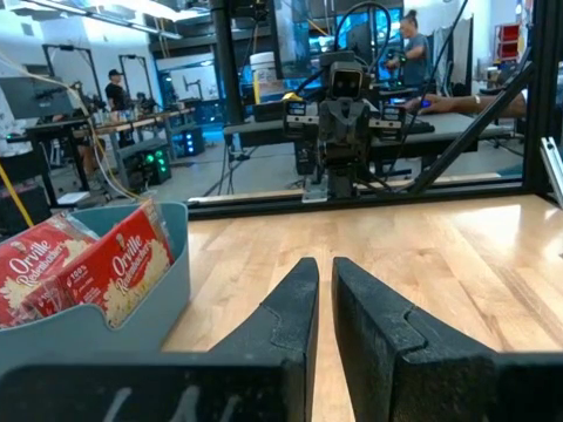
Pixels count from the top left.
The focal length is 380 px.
**Question:** How much distance separates the camera from the spot at pixel (x=56, y=69)? In m, please. Number only.
**Answer:** 4.72

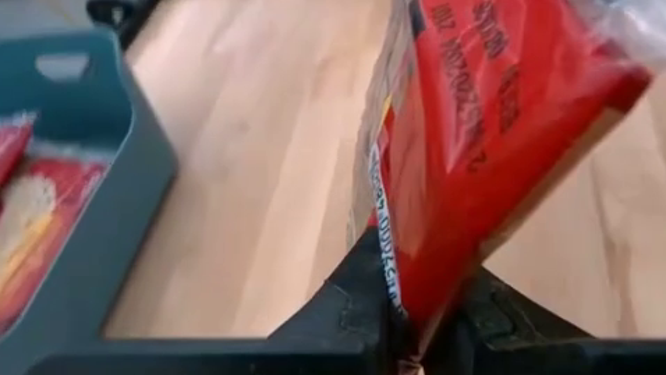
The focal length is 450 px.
**Question:** How much distance separates the camera from the spot at pixel (x=499, y=296)? In m, please. Number only.
**Answer:** 0.07

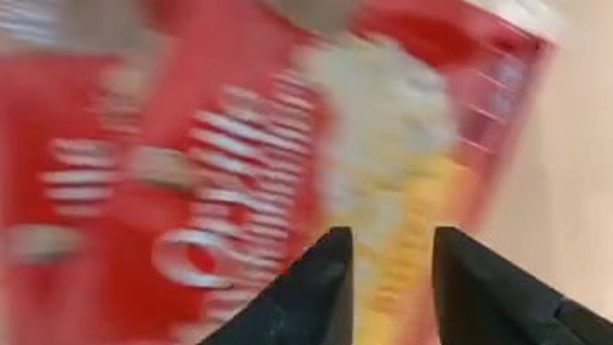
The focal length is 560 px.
**Question:** How much distance separates the camera from the spot at pixel (x=170, y=124)? In m, please. Number only.
**Answer:** 0.17

